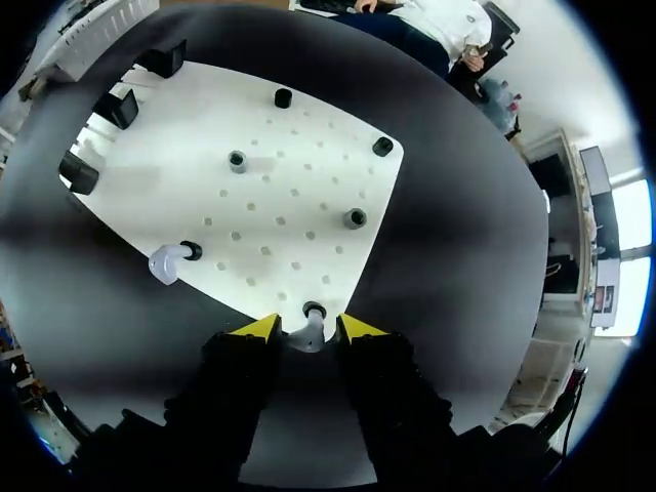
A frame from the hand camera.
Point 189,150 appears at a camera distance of 120 mm.
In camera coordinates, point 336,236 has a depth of 135 mm.
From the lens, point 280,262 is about 126 mm away.
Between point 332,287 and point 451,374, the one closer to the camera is point 332,287.
